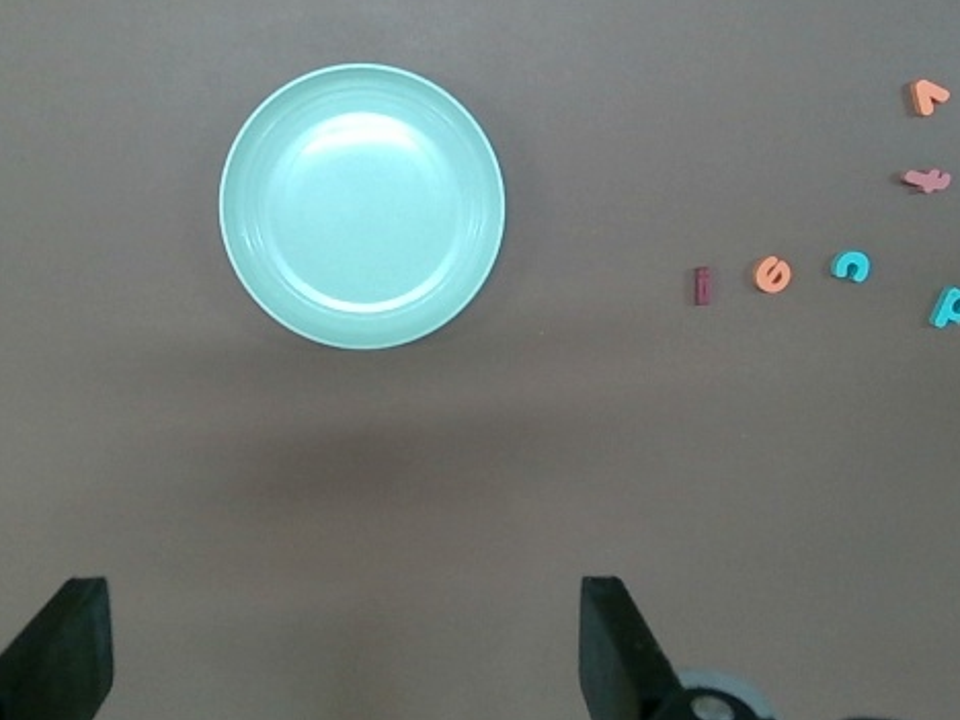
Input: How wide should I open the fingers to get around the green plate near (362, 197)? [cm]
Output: The green plate near (362, 197) measures 19.6 cm across.
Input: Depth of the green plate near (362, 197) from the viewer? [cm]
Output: The green plate near (362, 197) lies at roughly 57.0 cm from the camera.
